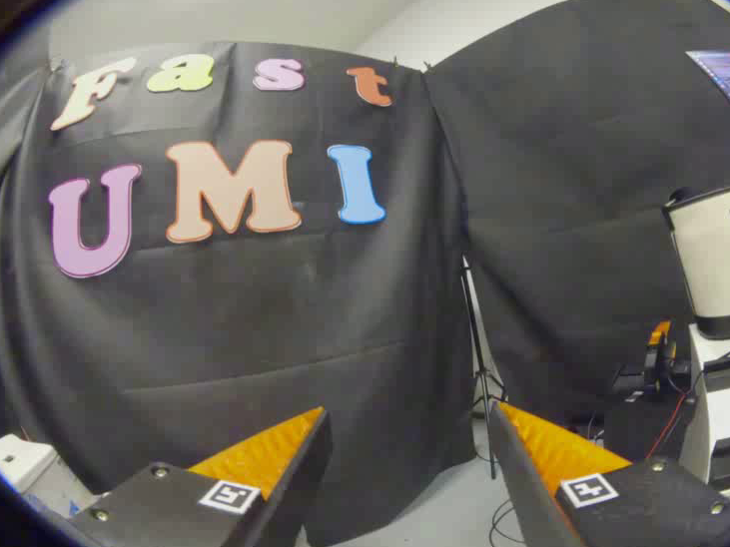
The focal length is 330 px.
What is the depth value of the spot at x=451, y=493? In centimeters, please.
Maybe 95.9 centimeters.
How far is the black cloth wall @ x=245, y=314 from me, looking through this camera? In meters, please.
About 0.819 meters.
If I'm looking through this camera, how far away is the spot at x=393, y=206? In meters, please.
1.070 meters or so.
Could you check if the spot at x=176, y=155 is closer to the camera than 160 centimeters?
Yes.
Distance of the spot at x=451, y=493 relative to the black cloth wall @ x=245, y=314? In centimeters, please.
I'd say 106.8 centimeters.
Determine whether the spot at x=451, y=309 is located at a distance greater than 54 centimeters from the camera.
Yes.
